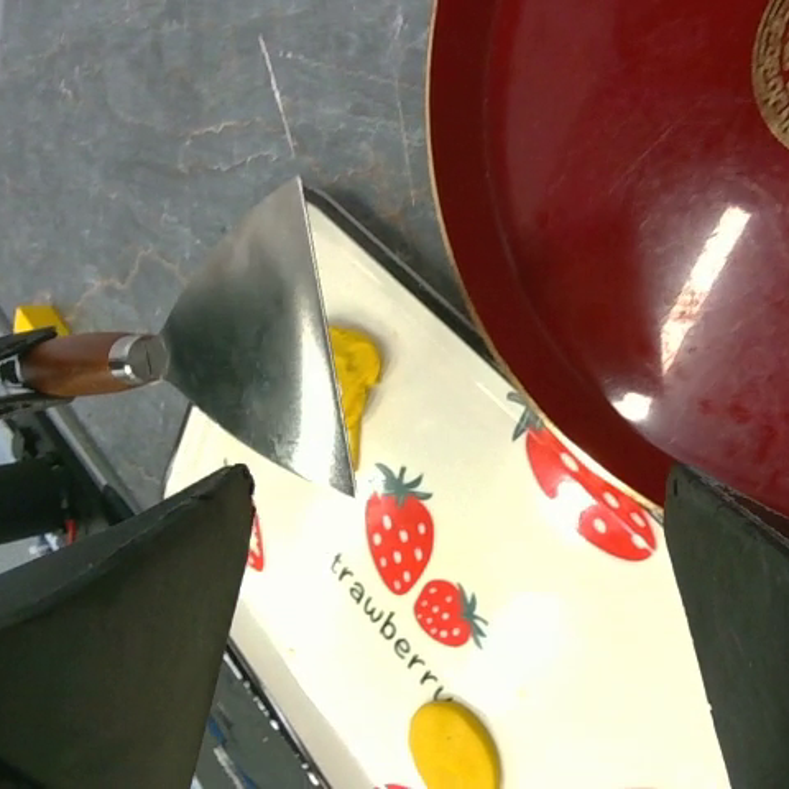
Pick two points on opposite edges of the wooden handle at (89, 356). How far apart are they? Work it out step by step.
Physical size ≈ 2.3 cm
Opposite edges: (87, 334), (93, 393)
Size in pixels = sqrt((93 - 87)^2 + (393 - 334)^2) = 59 px
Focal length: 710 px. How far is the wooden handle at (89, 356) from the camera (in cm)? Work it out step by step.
Distance = focal length * physical size / size in pixels = 710 * 2.3 / 59 = 27.7 cm
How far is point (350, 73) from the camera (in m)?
0.332
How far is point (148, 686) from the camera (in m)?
0.100
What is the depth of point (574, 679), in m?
0.289
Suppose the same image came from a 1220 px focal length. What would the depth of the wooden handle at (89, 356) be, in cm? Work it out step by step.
Distance = focal length * physical size / size in pixels = 1220 * 2.3 / 59 = 47.6 cm
